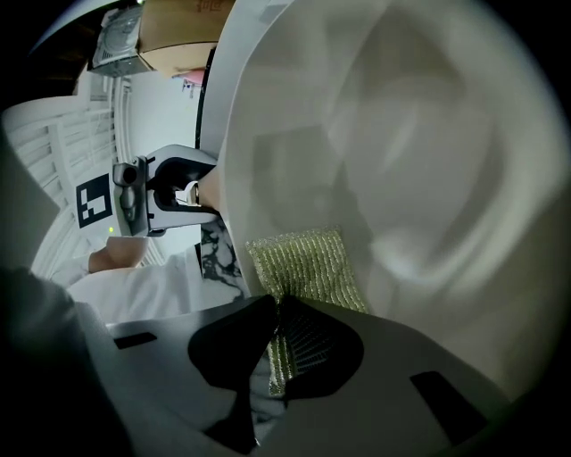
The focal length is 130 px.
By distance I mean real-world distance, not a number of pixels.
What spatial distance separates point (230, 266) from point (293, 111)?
0.178 meters

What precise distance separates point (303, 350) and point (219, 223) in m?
0.185

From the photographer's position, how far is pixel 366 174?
4.37 inches

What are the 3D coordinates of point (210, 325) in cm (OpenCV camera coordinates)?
(-3.5, 4.6, 5.2)

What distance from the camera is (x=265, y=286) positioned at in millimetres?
107

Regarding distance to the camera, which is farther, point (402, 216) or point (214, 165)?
point (214, 165)

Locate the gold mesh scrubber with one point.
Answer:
[303, 263]

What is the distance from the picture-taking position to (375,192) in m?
0.109

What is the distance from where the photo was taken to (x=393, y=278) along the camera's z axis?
0.096 meters

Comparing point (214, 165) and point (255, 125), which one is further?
point (214, 165)

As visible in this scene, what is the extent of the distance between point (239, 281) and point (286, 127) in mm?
166

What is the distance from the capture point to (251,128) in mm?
110

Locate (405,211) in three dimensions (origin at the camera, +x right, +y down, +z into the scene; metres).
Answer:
(0.107, -0.015, 0.094)

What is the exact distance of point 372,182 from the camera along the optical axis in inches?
4.29

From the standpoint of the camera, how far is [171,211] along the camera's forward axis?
132 millimetres

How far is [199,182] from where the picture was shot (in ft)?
0.521

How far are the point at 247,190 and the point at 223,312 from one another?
10.9cm
